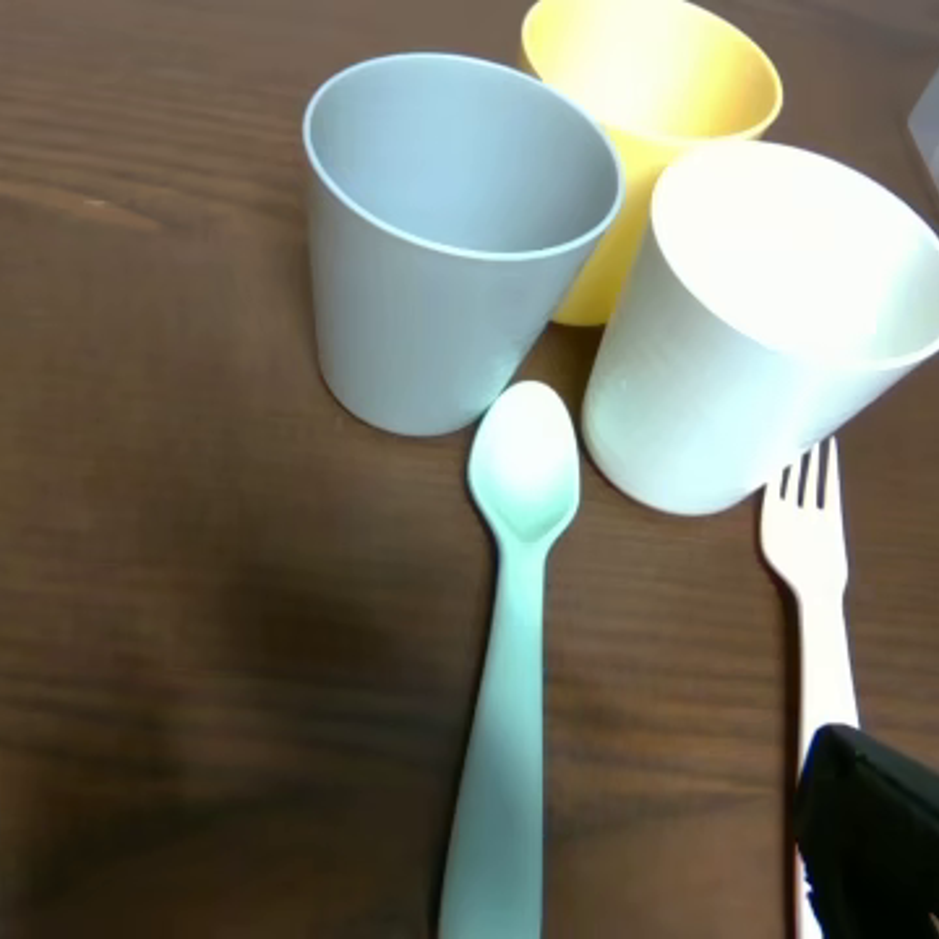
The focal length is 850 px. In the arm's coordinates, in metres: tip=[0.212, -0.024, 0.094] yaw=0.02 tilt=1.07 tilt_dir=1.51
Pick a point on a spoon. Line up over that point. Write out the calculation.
Spoon: at (522, 457)
Where the gripper would land: (301, 903)
Gap right in the picture ~ 0.056 m
Gap up in the picture ~ 0.116 m
Picture right, in the arm's axes = (cos(yaw), sin(yaw)) = (cos(0.02), sin(0.02)) = (1.000, 0.020)
Picture up, in the arm's axes = (-sin(yaw), cos(yaw)) = (-0.020, 1.000)
Move = gap right * picture right + gap up * picture up = 0.056 * (1.000, 0.020) + 0.116 * (-0.020, 1.000) = (0.054, 0.117) m
Goal = tip + move = (0.212, -0.024) + (0.054, 0.117) = (0.266, 0.093) m
Length of the move = sqrt(0.054**2 + 0.117**2) = 0.129 m
Lined up before moving (within 0.02 m)? 0.129 >= 0.02, so no
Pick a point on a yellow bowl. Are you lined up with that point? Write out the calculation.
Yellow bowl: at (650, 61)
Where the gripper would land: (301, 903)
Gap right in the picture ~ 0.091 m
Gap up in the picture ~ 0.229 m
Picture right, in the arm's axes = (cos(yaw), sin(yaw)) = (cos(0.02), sin(0.02)) = (1.000, 0.020)
Picture up, in the arm's axes = (-sin(yaw), cos(yaw)) = (-0.020, 1.000)
Move = gap right * picture right + gap up * picture up = 0.091 * (1.000, 0.020) + 0.229 * (-0.020, 1.000) = (0.086, 0.231) m
Goal = tip + move = (0.212, -0.024) + (0.086, 0.231) = (0.298, 0.207) m
Length of the move = sqrt(0.086**2 + 0.231**2) = 0.246 m
Lined up (within 0.02 m)? 0.246 >= 0.02, so no
